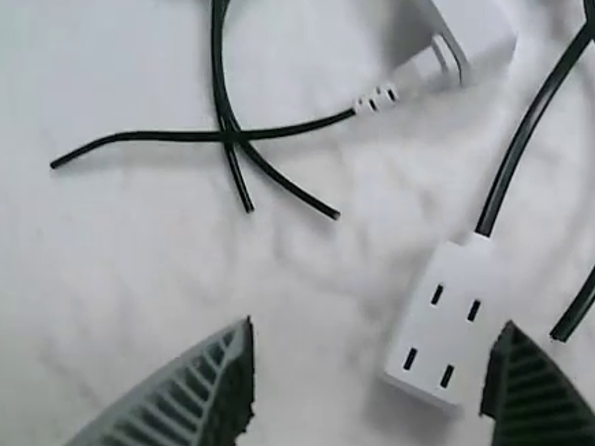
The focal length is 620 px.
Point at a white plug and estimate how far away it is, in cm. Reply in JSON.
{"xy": [456, 315], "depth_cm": 19.9}
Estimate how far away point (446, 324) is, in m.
0.198
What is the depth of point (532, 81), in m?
0.221
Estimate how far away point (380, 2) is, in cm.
24.2
